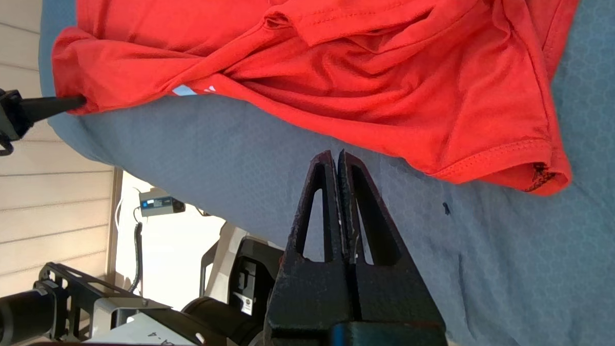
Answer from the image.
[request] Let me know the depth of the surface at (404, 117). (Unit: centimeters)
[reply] About 23.3 cm.
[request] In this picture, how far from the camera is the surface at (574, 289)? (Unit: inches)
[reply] I'd say 8.0 in.
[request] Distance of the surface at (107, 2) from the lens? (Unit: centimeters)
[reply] Roughly 42.9 cm from the viewpoint.
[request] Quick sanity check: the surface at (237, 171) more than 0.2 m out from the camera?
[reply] yes
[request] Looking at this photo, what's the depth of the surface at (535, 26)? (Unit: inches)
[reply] I'd estimate 7.6 in.
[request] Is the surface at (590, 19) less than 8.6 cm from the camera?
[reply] no
